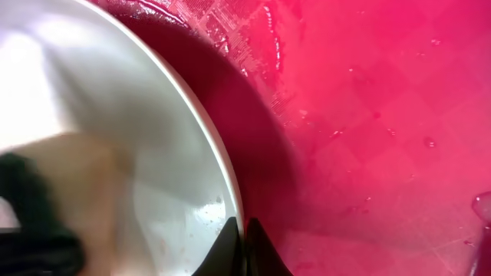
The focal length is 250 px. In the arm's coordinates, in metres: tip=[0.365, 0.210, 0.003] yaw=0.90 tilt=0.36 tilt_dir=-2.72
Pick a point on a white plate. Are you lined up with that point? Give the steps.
White plate: at (86, 80)
Where the gripper would land: (250, 215)
Offset right in the picture ≈ -0.073 m
Offset up in the picture ≈ 0.055 m
Picture right, in the arm's axes = (cos(yaw), sin(yaw)) = (cos(0.90), sin(0.90)) = (0.622, 0.783)
Picture up, in the arm's axes = (-sin(yaw), cos(yaw)) = (-0.783, 0.622)
Move = offset right · picture right + offset up · picture up = -0.073 · (0.622, 0.783) + 0.055 · (-0.783, 0.622) = (-0.088, -0.023) m
Goal = tip + move = (0.365, 0.210) + (-0.088, -0.023) = (0.277, 0.187) m
Length of the move = √((-0.088)² + (-0.023)²) = 0.091 m
Lined up (within 0.02 m)? 0.091 ≥ 0.02, so no
